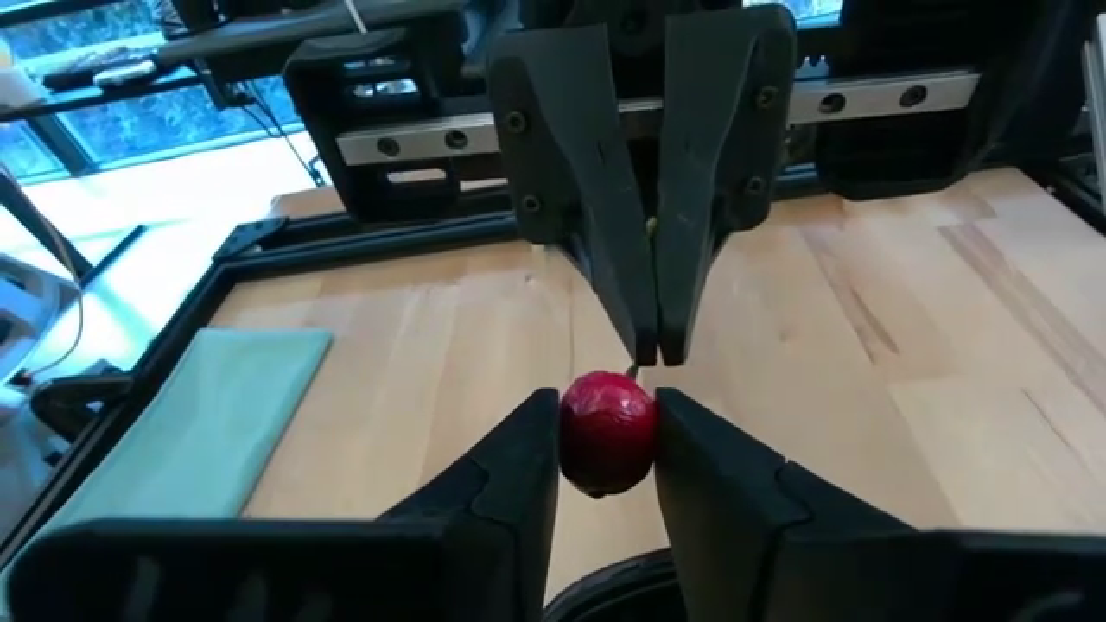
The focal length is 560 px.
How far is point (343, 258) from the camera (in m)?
0.525
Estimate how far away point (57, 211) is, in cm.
289.7
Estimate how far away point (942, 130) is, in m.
0.169
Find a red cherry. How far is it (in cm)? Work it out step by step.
Position in the image: (609, 408)
Endpoints: (608, 372), (608, 493)
Size in the image = 493 - 372 = 121 px
True size ≈ 2.1 cm
Depth = focal length · true size / size in the image = 560 · 2.1 / 121 = 9.7 cm
